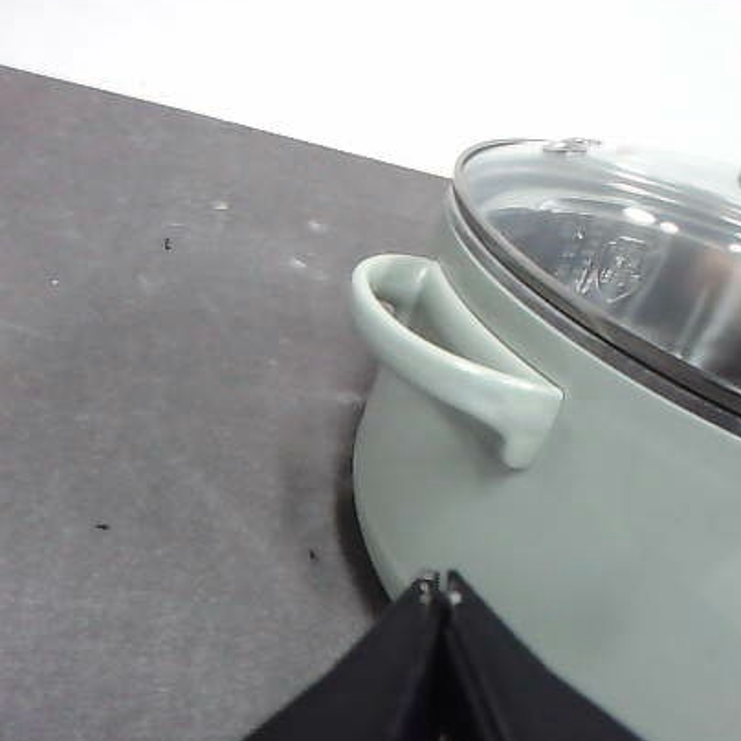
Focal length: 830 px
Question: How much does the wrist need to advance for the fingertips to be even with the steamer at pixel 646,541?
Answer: Around 2.7 inches to go.

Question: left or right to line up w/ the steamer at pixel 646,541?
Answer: Easy: right.

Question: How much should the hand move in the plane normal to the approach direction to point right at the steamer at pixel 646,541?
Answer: You'd move 2.0 inches to the right and 1.0 inches down.

